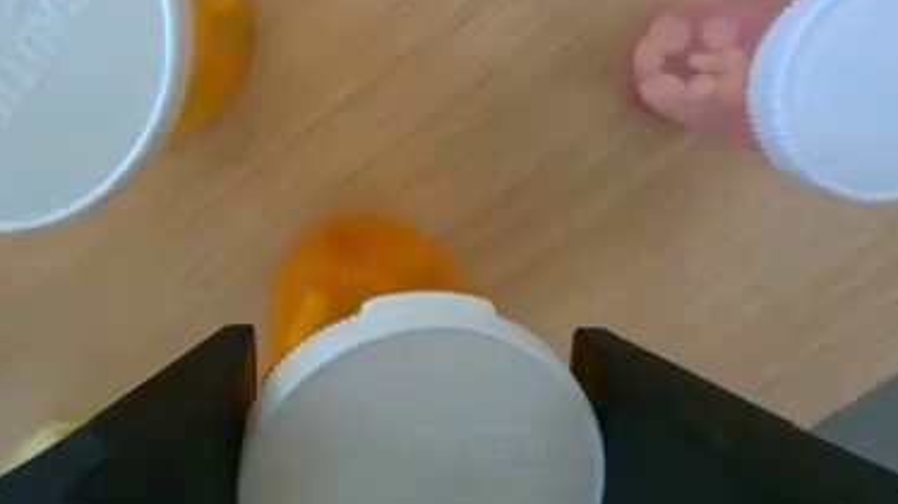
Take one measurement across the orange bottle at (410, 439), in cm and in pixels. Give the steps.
Real size ≈ 4.1 cm
Endpoints: (254, 410), (601, 476)
Apparent size = sqrt((601 - 254)^2 + (476 - 410)^2) = 353 px
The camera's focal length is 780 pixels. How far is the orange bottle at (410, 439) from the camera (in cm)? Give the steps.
Distance from the camera = focal length * real size / apparent size = 780 * 4.1 / 353 = 9.1 cm
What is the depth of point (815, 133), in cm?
8.6
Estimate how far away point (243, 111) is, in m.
0.151
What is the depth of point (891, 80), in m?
0.084
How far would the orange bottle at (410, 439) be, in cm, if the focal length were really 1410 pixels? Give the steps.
Distance from the camera = focal length * real size / apparent size = 1410 * 4.1 / 353 = 16.4 cm
